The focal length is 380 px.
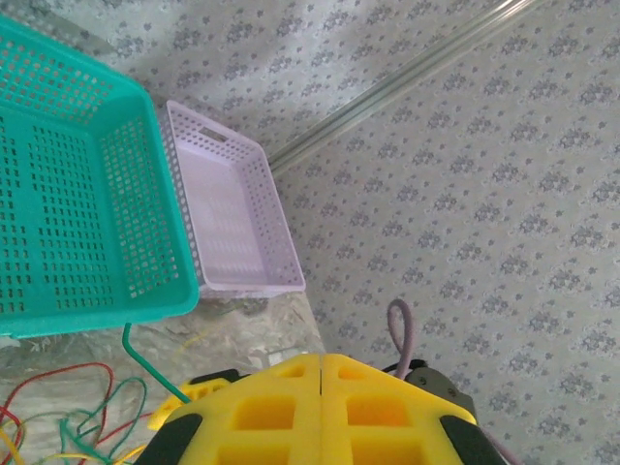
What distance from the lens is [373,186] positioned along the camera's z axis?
90.3cm

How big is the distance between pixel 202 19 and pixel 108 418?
0.567m

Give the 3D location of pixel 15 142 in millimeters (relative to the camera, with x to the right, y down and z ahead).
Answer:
(-373, -112, 467)

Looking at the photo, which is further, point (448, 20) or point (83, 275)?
point (448, 20)

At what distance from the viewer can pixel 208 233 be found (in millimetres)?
691

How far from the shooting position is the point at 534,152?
0.731 m

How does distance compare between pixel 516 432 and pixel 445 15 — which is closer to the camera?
pixel 516 432

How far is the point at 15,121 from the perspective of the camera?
1.572 feet

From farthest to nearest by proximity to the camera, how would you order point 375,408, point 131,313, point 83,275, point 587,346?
point 587,346 → point 83,275 → point 131,313 → point 375,408

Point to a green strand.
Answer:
[143, 361]

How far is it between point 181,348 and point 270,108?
540 millimetres

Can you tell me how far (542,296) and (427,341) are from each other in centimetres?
23.8

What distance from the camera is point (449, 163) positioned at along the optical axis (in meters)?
0.815

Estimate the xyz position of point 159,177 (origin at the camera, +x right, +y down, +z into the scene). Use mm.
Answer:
(-211, -75, 514)

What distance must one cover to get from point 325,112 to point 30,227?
0.670 meters

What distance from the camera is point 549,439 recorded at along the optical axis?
0.676 metres

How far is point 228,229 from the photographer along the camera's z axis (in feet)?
2.435

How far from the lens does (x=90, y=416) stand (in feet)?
1.339
